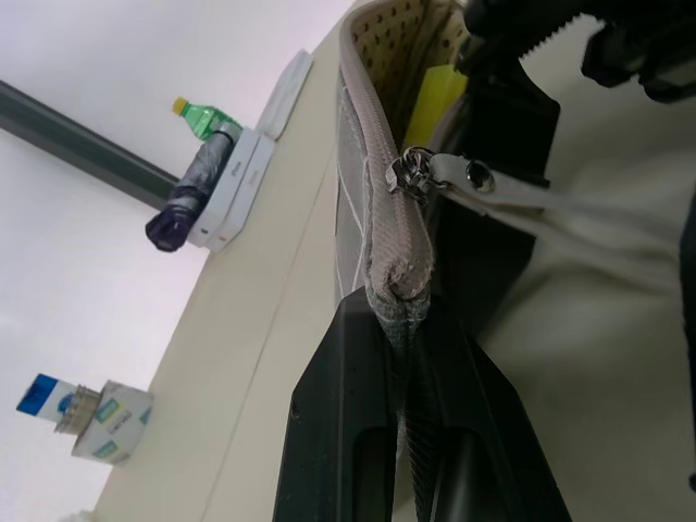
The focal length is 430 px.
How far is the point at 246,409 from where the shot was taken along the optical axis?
0.947 ft

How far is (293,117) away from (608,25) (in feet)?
1.88

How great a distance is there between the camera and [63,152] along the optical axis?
86.2 cm

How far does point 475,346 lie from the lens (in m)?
0.07

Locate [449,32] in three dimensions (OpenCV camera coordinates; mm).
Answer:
(40, -91, 166)

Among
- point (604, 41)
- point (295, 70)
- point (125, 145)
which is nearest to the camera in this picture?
point (604, 41)

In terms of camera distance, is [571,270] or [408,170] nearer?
[408,170]

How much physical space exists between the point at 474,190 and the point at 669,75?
63mm

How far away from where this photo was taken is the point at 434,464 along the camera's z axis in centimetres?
6.4

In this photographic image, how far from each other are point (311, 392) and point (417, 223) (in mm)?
33

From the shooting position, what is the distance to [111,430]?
0.49m

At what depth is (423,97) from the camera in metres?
0.16

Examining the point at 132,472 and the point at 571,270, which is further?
the point at 132,472

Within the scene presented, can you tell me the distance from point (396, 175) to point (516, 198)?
0.098 feet

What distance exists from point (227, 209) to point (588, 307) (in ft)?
1.67

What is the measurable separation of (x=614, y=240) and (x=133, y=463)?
20.98 inches

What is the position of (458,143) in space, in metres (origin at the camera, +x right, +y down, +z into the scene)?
(0.034, -0.037, 0.130)

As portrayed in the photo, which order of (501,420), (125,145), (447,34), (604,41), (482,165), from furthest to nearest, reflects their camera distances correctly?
(125,145) → (447,34) → (604,41) → (482,165) → (501,420)

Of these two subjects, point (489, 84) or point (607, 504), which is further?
point (489, 84)

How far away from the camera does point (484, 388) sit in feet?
0.21

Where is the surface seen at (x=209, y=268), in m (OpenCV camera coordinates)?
(-0.207, 0.007, 0.637)

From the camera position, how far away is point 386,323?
0.07 meters

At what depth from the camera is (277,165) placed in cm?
56.4
